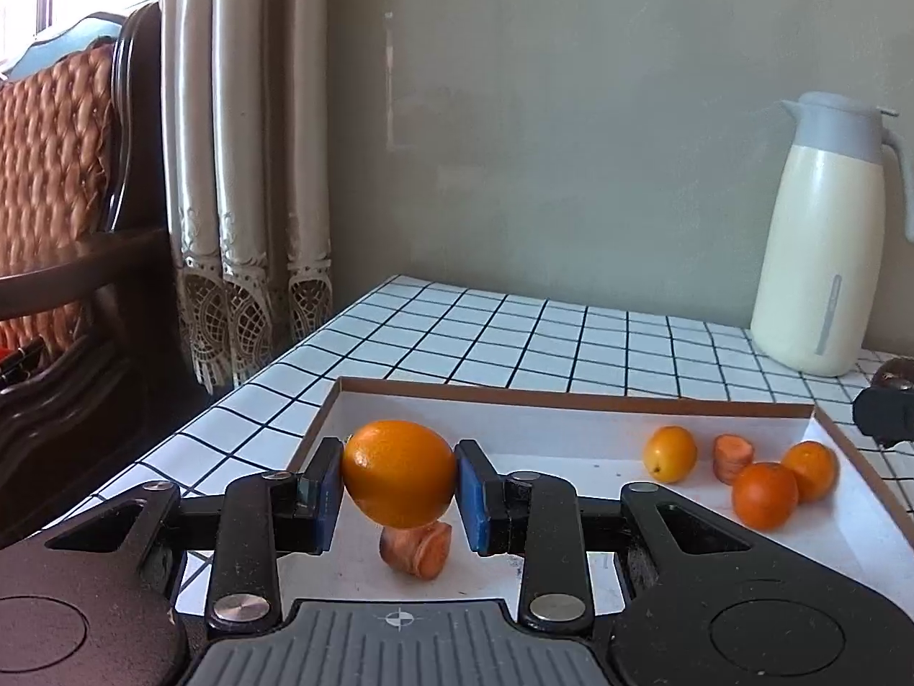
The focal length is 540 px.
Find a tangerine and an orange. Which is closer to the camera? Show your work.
Tangerine: pixel (766, 493), depth ≈ 23.7 cm
Orange: pixel (398, 470), depth ≈ 13.2 cm
Compare the depths: 13.2 < 23.7
Closer: orange
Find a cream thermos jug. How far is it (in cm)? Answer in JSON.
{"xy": [826, 233], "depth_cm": 37.5}
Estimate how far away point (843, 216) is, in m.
0.362
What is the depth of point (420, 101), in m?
0.618
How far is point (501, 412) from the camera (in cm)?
32.0
